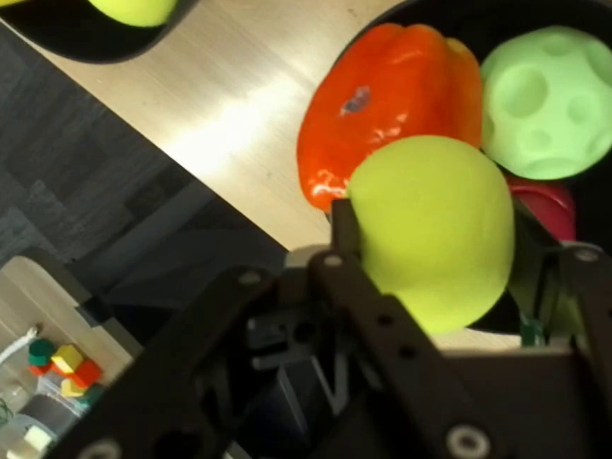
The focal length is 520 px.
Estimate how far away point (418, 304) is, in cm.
14.4
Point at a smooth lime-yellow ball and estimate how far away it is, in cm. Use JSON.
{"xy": [429, 238], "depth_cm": 14.1}
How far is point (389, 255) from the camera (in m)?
0.143
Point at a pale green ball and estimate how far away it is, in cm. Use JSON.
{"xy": [556, 104], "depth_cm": 18.9}
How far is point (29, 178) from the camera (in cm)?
168.3
